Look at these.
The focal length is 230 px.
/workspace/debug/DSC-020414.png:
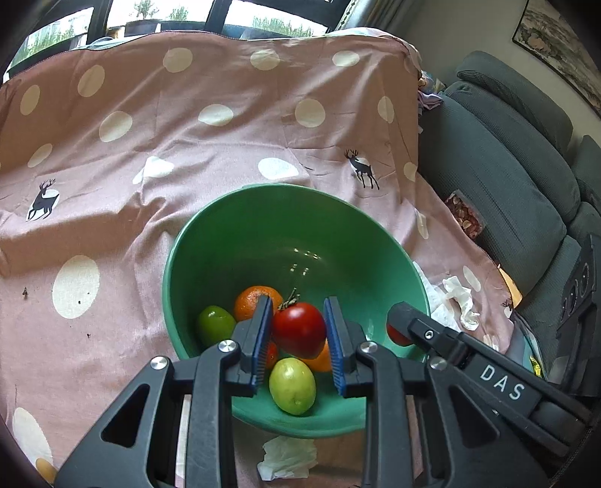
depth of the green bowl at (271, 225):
22.0 centimetres
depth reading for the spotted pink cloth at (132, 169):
25.3 centimetres
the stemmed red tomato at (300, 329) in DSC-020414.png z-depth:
10.4 centimetres
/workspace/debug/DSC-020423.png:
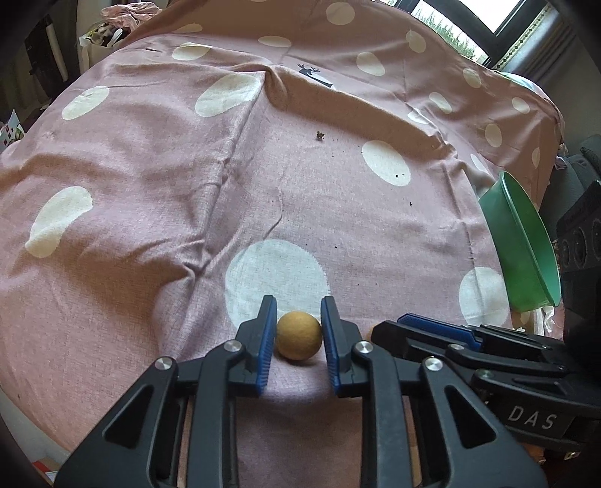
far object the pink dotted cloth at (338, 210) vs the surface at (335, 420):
The pink dotted cloth at (338, 210)
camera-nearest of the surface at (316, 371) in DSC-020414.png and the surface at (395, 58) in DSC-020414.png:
The surface at (316, 371) in DSC-020414.png
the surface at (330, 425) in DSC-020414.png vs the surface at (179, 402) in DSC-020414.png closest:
The surface at (179, 402) in DSC-020414.png
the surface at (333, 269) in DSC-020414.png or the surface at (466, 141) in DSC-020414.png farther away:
The surface at (466, 141) in DSC-020414.png
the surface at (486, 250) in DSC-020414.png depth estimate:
44.9 centimetres
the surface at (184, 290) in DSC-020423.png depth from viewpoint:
8.9 centimetres
